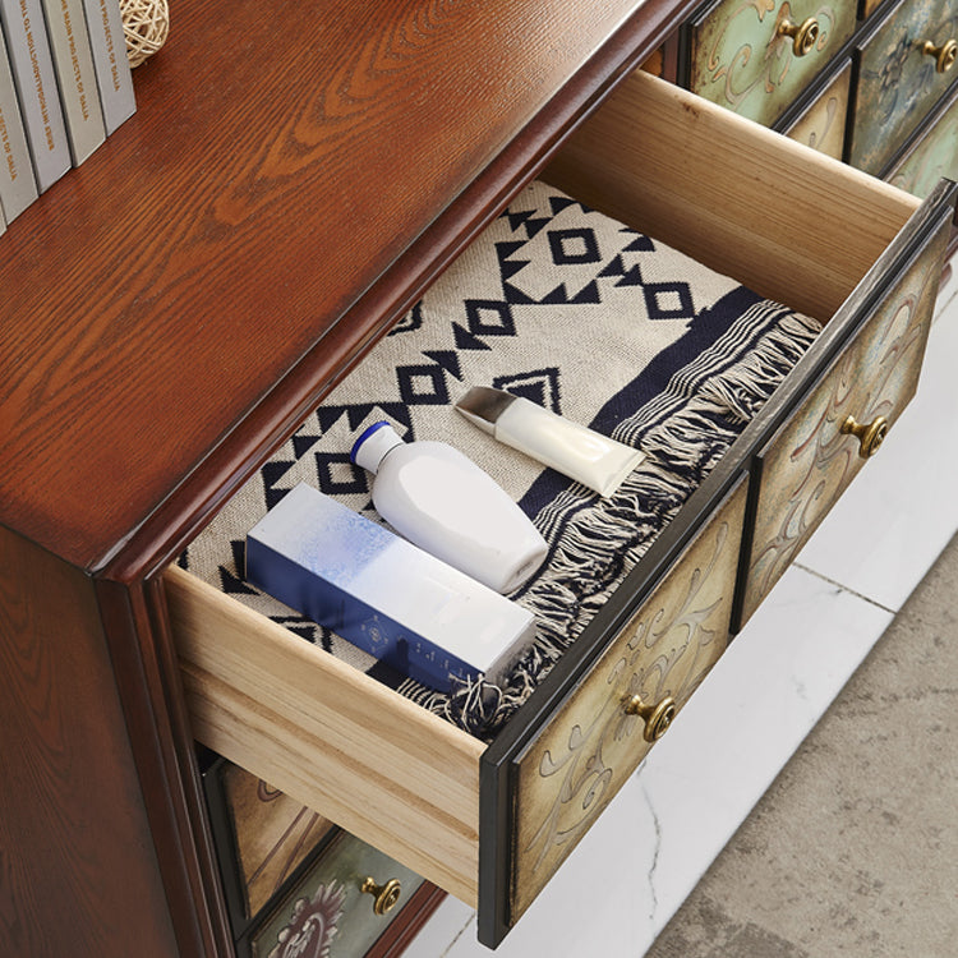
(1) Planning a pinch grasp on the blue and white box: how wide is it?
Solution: 0.07 m
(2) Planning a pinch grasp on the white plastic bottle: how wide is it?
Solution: 0.07 m
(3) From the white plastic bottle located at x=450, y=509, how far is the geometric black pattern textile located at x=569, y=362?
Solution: 0.20 m
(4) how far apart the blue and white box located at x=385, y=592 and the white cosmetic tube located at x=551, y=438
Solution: 0.21 m
